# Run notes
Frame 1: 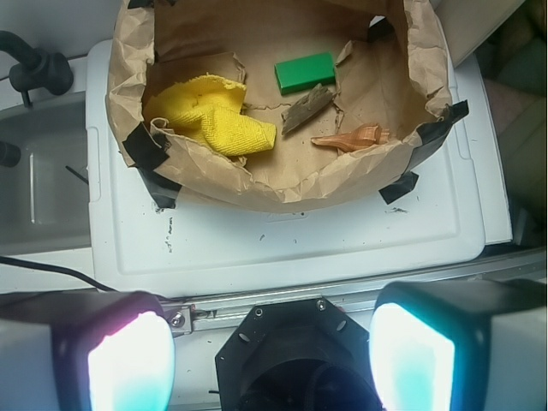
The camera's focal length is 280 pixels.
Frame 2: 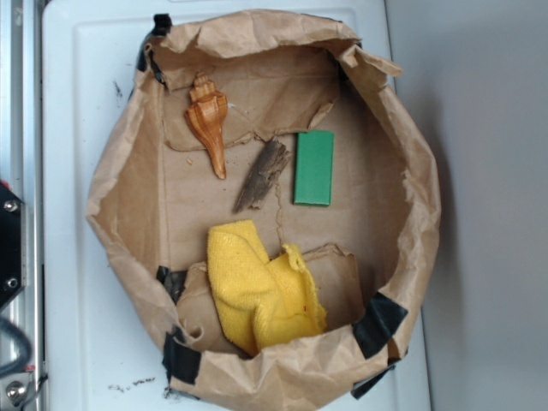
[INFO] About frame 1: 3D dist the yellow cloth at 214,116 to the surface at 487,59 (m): 0.318
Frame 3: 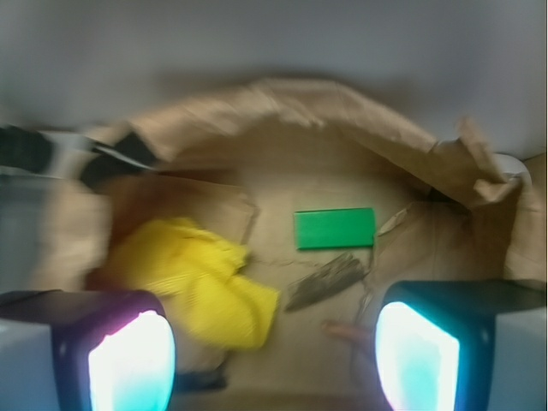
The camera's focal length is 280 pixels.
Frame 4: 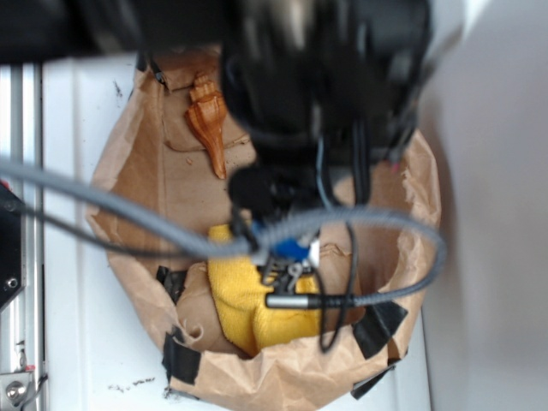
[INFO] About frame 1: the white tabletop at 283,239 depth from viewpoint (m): 0.285
